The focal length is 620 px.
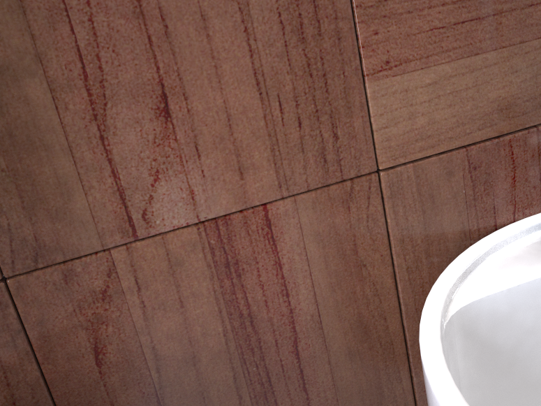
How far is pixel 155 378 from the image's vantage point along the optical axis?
546mm

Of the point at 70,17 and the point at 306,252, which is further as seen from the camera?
the point at 306,252

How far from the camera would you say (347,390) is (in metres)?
0.60

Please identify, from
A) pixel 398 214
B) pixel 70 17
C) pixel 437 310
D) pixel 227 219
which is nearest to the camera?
pixel 70 17

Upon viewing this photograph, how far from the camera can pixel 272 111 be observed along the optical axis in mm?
495

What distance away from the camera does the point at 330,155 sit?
518 mm

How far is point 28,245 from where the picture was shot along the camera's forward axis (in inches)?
19.0

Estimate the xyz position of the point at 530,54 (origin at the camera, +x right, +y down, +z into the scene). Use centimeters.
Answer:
(23, -13, 53)

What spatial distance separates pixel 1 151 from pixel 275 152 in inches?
8.1

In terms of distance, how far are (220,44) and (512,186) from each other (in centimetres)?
30

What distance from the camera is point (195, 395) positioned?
56cm

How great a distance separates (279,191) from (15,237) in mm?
209

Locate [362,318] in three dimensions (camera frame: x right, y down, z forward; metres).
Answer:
(0.09, 0.11, 0.58)

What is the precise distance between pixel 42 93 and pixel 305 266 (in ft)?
0.84

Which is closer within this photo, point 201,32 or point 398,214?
point 201,32

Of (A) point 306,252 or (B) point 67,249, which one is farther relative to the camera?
(A) point 306,252

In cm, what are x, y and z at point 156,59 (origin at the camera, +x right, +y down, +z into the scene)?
(-8, -11, 46)

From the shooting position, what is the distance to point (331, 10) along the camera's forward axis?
1.57 ft

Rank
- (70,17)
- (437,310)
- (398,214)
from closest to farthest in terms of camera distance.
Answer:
1. (70,17)
2. (437,310)
3. (398,214)

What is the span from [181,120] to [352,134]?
143 millimetres

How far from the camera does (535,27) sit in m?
0.52

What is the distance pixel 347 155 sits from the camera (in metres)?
0.52

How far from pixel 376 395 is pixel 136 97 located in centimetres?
36
